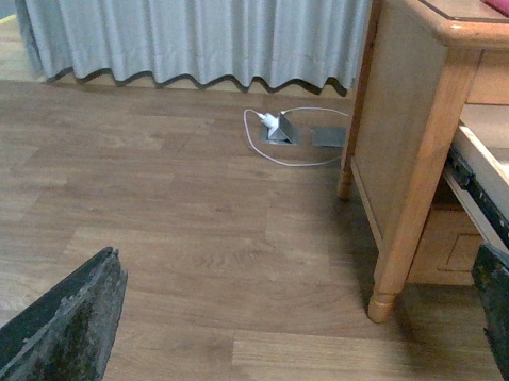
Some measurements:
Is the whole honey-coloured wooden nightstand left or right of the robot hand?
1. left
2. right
2. right
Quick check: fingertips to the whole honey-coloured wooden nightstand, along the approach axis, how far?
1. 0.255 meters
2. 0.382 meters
2. 0.382 meters
